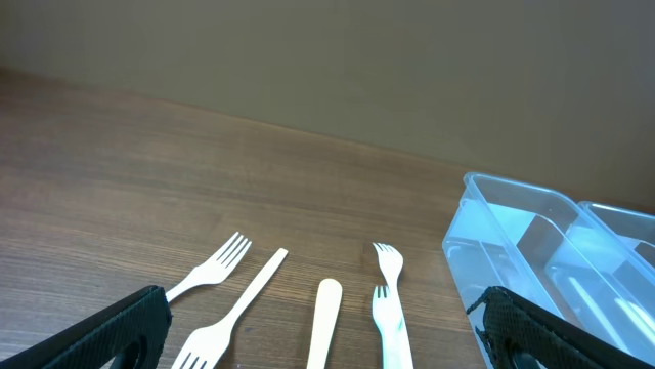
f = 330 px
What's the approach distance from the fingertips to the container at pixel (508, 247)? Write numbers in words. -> sixteen centimetres
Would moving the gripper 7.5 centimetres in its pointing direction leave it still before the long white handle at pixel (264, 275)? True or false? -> true
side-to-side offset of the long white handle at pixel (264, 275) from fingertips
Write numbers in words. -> left six centimetres
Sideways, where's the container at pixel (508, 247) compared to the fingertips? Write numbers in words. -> right sixteen centimetres
